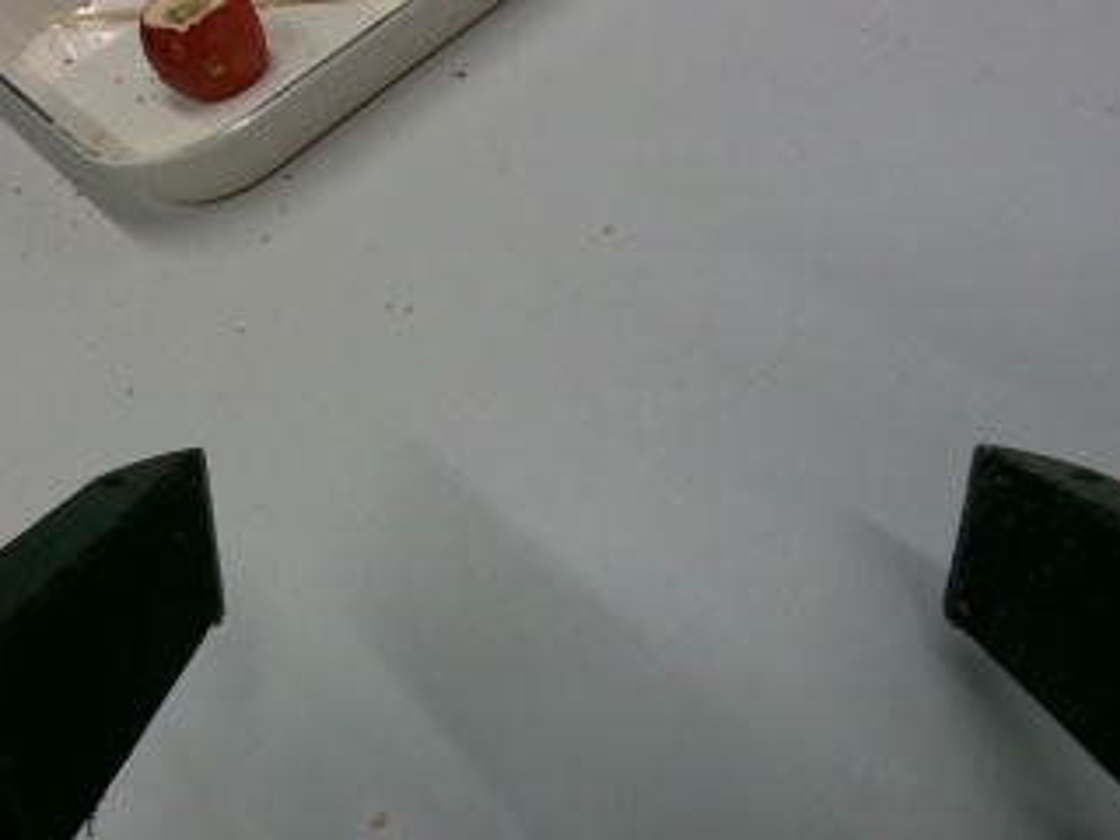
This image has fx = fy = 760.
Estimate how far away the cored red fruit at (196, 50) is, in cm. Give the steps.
Actual span ≈ 3.0 cm
Opposite edges: (145, 50), (267, 50)
Span in pixels = 267 − 145 = 122 px
Distance from the camera = focal length × actual span / span in pixels = 760 × 3.0 / 122 = 18.7 cm
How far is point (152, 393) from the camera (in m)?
0.153
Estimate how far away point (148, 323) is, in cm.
16.5
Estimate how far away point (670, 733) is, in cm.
10.0
